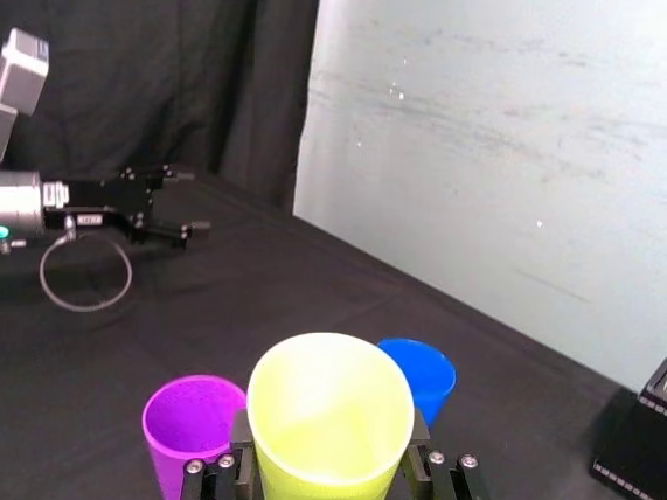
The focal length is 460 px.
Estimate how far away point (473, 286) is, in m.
0.843
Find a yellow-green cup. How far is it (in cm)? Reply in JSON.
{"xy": [331, 411], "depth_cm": 18.6}
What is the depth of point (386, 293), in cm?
57.6
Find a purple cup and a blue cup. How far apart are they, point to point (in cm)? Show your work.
Purple cup: at (188, 415), depth: about 30.6 cm
Blue cup: at (429, 372), depth: about 35.4 cm
Difference in the image plane: about 17.5 cm
Depth difference = 35.4 - 30.6 = 4.8 cm
Total distance = sqrt(difference in the image plane^2 + depth difference^2) = sqrt(17.5^2 + 4.8^2) = 18.1 cm
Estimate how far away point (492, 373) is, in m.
0.461
